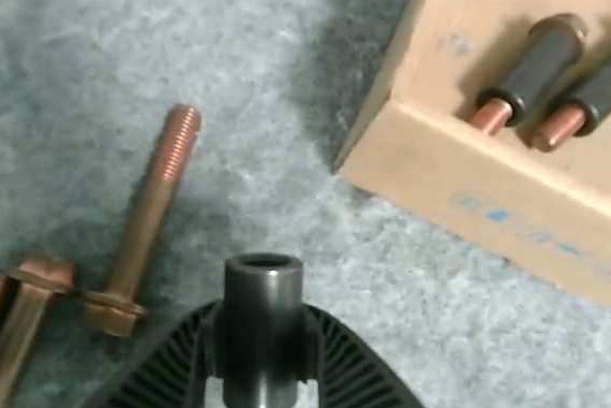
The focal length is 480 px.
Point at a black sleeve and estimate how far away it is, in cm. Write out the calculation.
Location: (264, 289)
Endpoints: (214, 341), (307, 329)
Apparent span = sqrt((307 - 214)**2 + (341 - 329)**2) = 94 px
Actual span ~ 2.2 cm
Distance = focal length * actual span / apparent span = 480 * 2.2 / 94 = 11.2 cm
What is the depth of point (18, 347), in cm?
12.9
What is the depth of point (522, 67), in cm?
16.6
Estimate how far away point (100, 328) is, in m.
0.130
